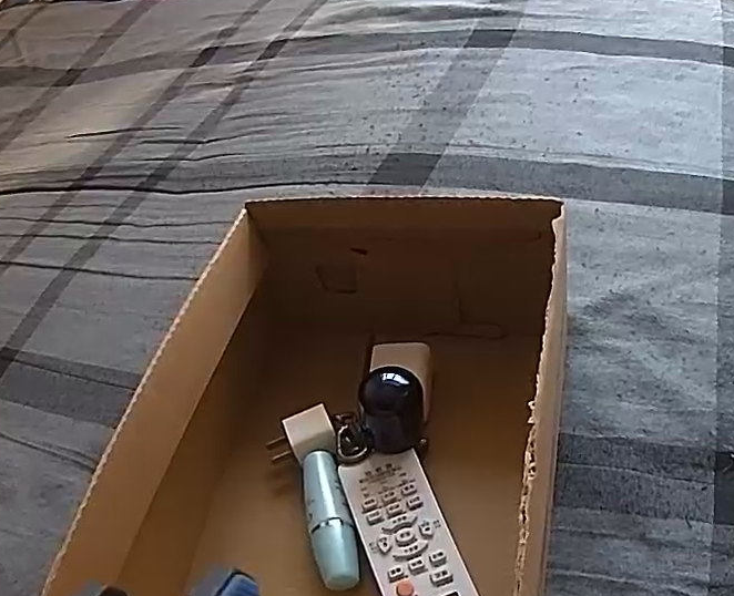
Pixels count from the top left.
Check whether the distance from the camera to pixel column 608, row 104 is below 200 cm.
(A) Yes (B) No
-> A
Can you tell how far pixel column 658, row 192 is from the camera?
(A) 36 cm (B) 88 cm (C) 56 cm
-> C
What's nearer the camera in this picture, pixel column 236, row 144 or pixel column 202, row 299?
(A) pixel column 236, row 144 (B) pixel column 202, row 299
-> B
depth of pixel column 516, row 33
(A) 83 cm (B) 119 cm (C) 59 cm
-> A
Measure the straight-line distance from pixel column 493, row 342 to pixel column 236, row 144.
(A) 29 cm (B) 44 cm
-> B
quick q: pixel column 493, row 342 farther from cam than pixel column 31, row 120?
(A) Yes (B) No
-> B
